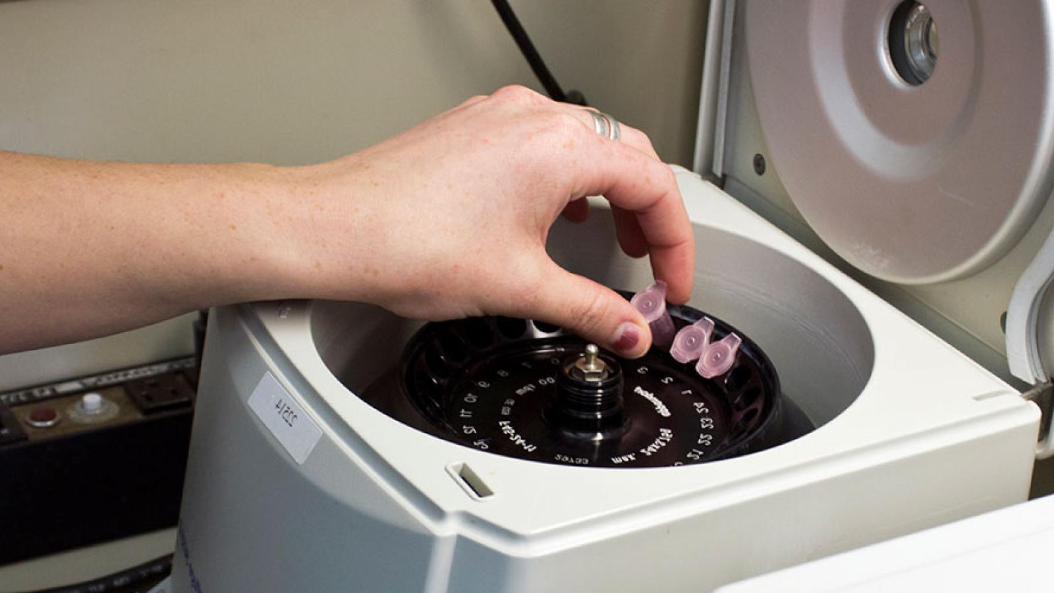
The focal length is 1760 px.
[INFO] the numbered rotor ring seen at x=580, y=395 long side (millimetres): 165
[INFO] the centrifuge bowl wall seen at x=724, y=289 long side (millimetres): 241
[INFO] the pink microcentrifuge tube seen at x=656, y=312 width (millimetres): 9
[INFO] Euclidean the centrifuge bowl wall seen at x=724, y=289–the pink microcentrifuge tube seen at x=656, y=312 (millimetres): 72
